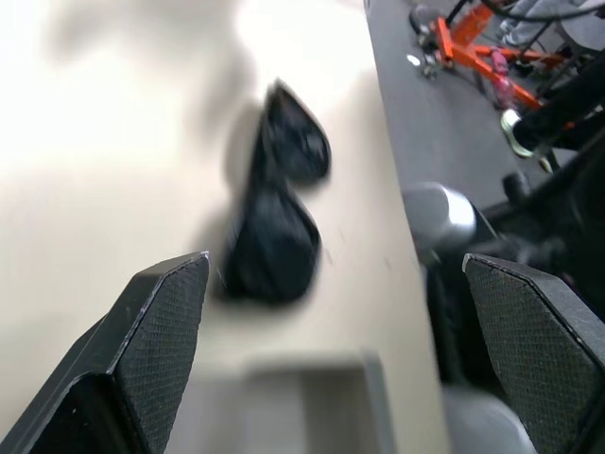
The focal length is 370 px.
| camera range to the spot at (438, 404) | 17.6cm |
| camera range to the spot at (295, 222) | 17.5cm |
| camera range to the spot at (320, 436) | 14.7cm |
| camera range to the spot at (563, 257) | 28.0cm |
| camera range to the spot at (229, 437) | 13.4cm |
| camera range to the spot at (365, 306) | 18.8cm |
